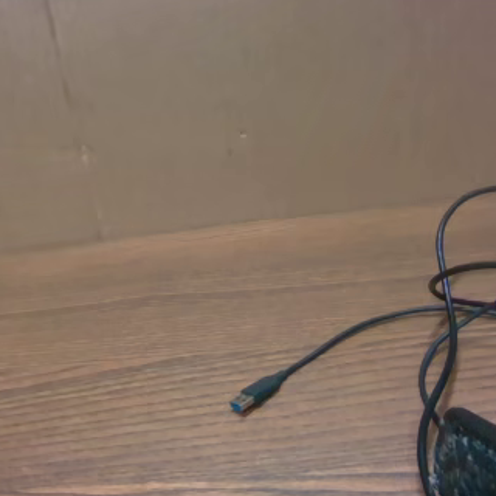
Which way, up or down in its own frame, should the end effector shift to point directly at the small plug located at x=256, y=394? down
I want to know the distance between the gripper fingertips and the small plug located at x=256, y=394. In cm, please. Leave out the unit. 26.8
